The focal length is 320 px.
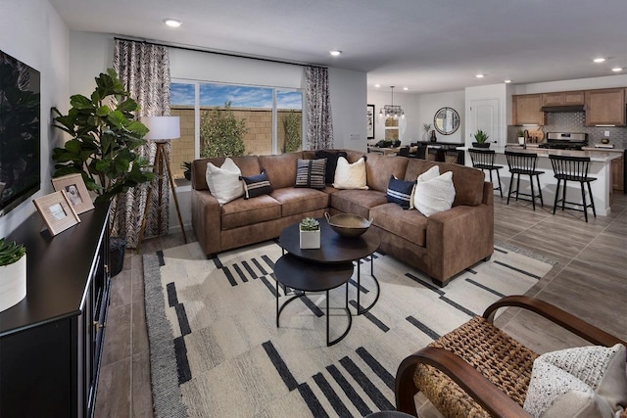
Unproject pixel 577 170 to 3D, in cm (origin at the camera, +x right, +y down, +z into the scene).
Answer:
(413, -60, 504)

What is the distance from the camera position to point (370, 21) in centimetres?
327

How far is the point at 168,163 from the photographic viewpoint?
3.93 m

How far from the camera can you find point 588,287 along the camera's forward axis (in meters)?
2.88

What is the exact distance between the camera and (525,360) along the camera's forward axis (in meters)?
1.43

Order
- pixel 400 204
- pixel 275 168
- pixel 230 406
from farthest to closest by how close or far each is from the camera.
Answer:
pixel 275 168 > pixel 400 204 > pixel 230 406

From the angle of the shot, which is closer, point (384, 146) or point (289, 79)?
point (289, 79)

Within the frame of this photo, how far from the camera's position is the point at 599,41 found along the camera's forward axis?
4.05 m

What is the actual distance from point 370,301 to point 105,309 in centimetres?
199

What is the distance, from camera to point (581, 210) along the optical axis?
5.23 metres

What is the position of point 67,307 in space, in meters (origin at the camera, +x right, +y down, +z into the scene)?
(-0.89, 0.36, 1.17)

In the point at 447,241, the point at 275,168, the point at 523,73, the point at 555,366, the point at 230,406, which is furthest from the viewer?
the point at 523,73

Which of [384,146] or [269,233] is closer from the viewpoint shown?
[269,233]

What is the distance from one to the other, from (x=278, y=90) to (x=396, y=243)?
341 cm

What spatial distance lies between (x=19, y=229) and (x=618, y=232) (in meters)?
6.31

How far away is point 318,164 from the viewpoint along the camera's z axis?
15.4ft

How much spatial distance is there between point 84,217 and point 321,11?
2660mm

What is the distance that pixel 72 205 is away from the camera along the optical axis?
237 cm

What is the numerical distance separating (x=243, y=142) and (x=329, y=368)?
156 inches

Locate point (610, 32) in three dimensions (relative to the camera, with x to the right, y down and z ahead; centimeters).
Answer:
(339, -201, 367)

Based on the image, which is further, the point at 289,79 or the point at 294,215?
the point at 289,79

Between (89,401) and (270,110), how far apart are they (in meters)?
4.64

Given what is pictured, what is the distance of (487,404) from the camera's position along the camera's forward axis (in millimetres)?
1042
